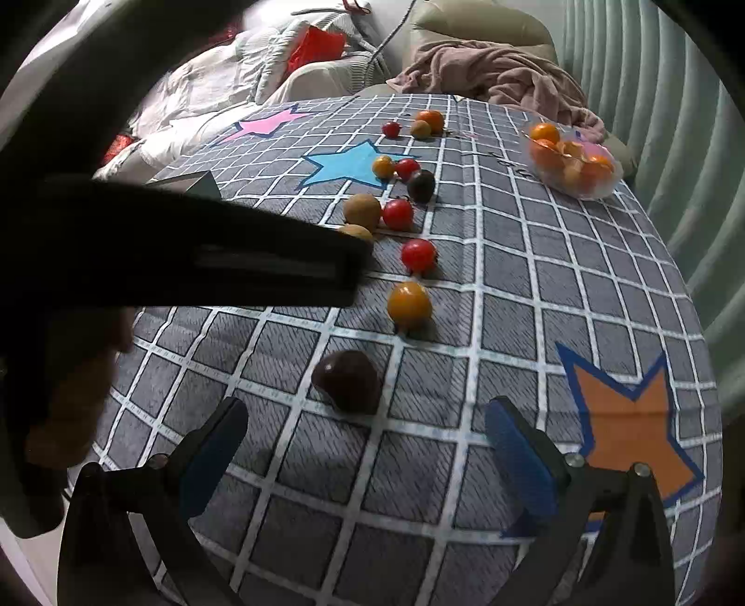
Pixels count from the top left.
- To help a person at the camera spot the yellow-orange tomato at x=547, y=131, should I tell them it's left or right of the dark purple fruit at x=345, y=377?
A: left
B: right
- B
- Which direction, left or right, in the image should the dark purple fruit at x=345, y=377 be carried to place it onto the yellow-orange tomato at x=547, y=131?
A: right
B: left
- A
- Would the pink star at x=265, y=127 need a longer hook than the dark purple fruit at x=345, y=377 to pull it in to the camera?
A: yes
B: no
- A
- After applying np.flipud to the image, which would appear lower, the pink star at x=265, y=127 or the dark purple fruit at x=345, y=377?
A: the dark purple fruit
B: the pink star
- B
